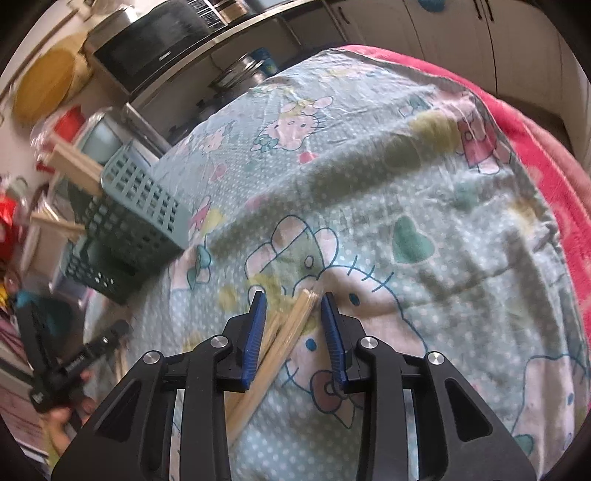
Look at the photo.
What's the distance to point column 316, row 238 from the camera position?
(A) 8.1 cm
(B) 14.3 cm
(B)
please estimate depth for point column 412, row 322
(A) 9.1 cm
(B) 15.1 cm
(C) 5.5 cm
(A)
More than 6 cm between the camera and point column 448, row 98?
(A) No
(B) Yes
(B)
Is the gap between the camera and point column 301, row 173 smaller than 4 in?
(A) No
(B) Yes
(A)
